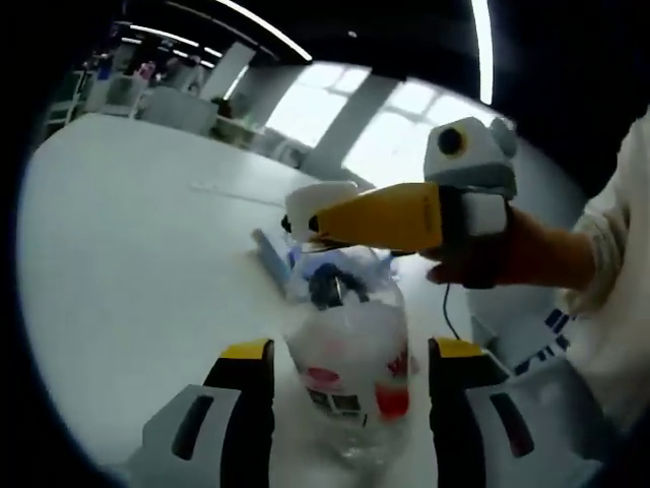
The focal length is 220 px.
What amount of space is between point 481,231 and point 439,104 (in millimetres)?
3100

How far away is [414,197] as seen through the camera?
0.239ft

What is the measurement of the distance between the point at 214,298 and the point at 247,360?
12.3 cm

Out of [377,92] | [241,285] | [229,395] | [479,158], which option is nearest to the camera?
[229,395]

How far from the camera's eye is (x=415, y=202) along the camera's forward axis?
0.073 meters

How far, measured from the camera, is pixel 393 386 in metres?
0.095

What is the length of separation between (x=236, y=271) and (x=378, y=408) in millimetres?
201

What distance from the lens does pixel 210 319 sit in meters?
0.151

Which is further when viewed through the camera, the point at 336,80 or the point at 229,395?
the point at 336,80

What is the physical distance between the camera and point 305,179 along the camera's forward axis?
1074 millimetres

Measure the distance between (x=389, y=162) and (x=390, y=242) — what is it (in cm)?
279.6

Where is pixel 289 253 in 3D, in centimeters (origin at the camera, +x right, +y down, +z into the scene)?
(-8.1, 0.5, 30.7)

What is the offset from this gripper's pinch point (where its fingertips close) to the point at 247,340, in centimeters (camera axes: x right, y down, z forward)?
(-8.2, 2.6, 3.5)

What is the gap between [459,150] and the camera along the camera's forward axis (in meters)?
0.135

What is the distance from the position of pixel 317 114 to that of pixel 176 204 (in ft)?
11.934

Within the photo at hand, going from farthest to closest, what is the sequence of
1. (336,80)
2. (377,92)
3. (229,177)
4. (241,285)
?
(336,80) → (377,92) → (229,177) → (241,285)

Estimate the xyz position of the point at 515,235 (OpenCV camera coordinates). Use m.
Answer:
(0.133, -0.012, 0.130)

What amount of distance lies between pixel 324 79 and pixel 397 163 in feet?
7.666

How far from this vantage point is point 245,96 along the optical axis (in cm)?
408.9

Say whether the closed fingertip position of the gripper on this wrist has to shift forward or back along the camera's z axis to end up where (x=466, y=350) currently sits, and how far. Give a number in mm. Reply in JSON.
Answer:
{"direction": "back", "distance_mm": 40}

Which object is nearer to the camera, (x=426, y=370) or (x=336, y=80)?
(x=426, y=370)

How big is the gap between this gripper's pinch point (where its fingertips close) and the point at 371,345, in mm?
40

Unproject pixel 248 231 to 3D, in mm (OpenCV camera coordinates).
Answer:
(-152, -30, 312)

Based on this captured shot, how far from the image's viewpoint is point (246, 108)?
4070 millimetres

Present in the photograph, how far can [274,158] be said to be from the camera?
274.4cm

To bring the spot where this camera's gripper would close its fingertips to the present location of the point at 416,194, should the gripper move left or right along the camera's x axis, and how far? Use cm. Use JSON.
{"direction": "right", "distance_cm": 2.8}

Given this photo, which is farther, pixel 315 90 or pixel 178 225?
pixel 315 90
